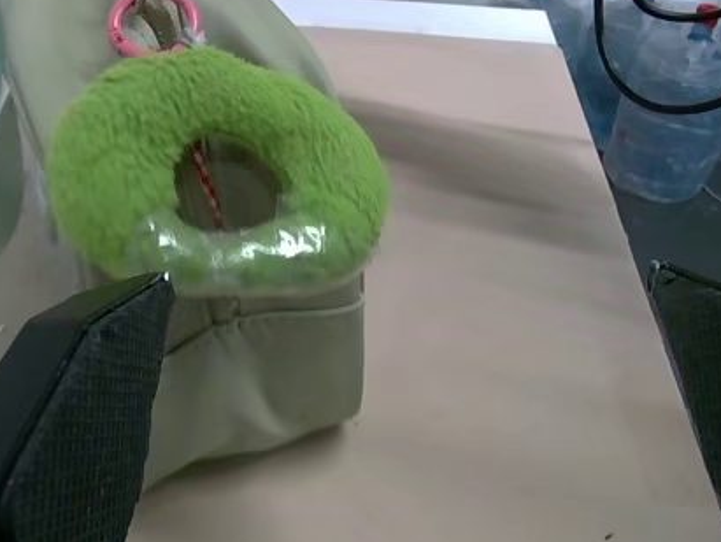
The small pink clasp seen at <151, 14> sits 18.9 cm from the camera.
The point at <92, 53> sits 18.2 cm from the camera.
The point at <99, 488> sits 7.3 cm from the camera.
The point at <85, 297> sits 8.8 cm from the camera.
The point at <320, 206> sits 15.6 cm from the camera.
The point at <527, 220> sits 39.0 cm from the camera.
